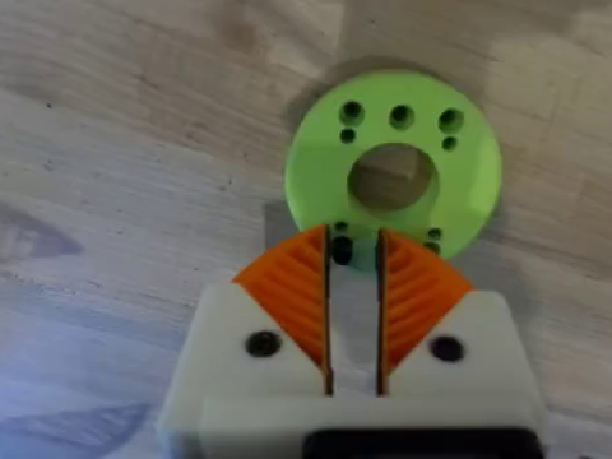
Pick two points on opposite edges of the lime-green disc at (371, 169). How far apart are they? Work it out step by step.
Real size ≈ 8.6 cm
Opposite edges: (285, 182), (498, 152)
Apparent size = sqrt((498 - 285)^2 + (182 - 152)^2) = 215 px
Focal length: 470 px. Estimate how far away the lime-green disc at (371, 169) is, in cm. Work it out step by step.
Depth = focal length * real size / apparent size = 470 * 8.6 / 215 = 18.8 cm
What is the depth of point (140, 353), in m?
0.25
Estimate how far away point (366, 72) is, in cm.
19.2
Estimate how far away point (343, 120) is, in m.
0.18
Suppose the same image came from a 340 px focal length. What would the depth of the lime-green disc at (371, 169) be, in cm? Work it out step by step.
Depth = focal length * real size / apparent size = 340 * 8.6 / 215 = 13.6 cm
